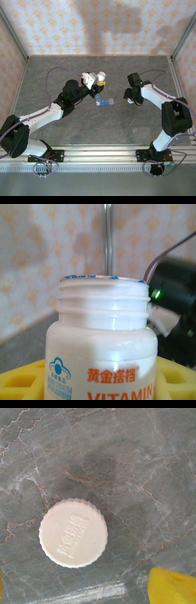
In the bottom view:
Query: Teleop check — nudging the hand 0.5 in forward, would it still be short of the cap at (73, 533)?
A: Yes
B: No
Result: A
